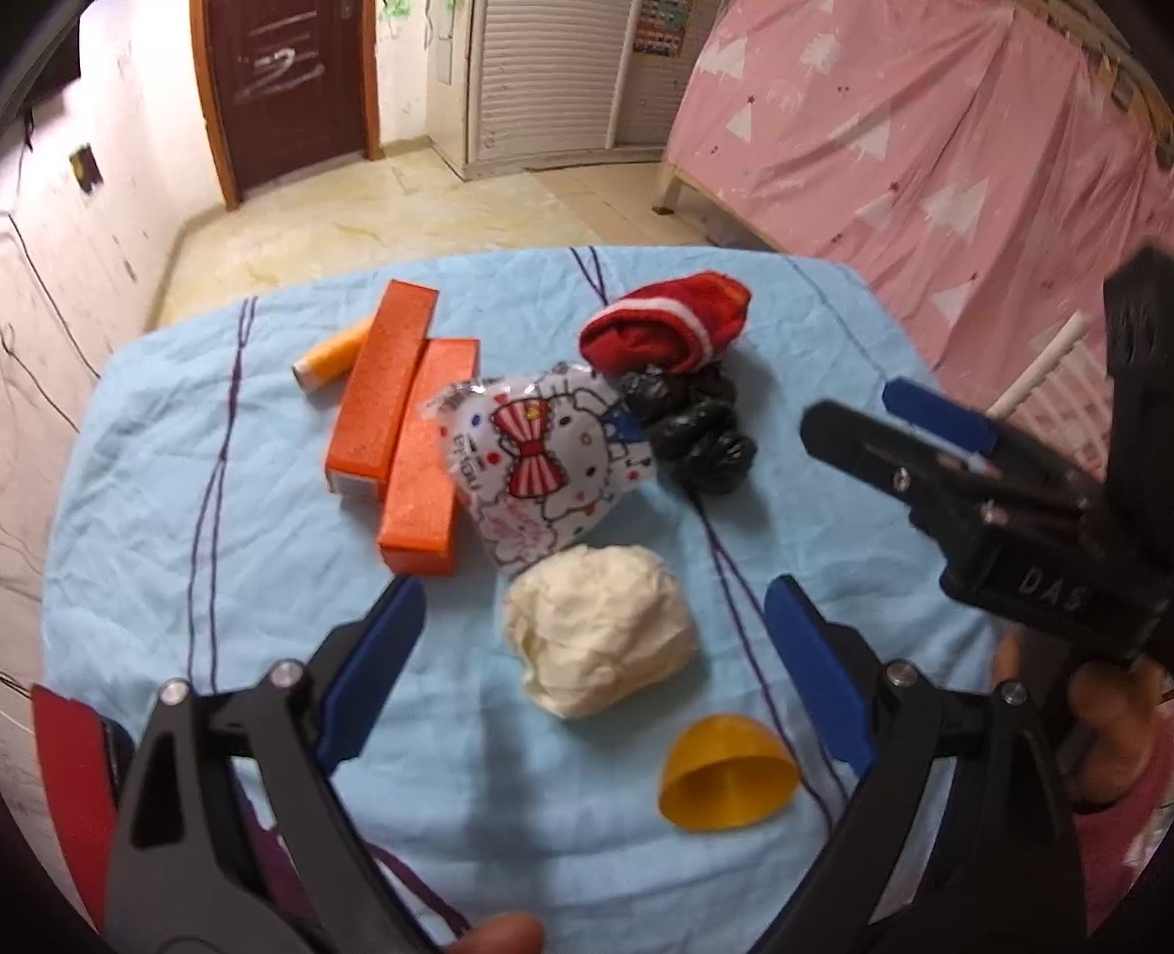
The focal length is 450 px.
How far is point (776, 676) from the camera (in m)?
0.147
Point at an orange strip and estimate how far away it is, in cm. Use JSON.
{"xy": [360, 452], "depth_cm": 14.2}
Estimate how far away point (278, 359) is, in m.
0.184
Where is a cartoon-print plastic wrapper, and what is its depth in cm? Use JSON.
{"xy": [540, 452], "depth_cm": 13.5}
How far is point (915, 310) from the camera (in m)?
1.021
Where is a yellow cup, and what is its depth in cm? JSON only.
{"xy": [731, 773], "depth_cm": 11.3}
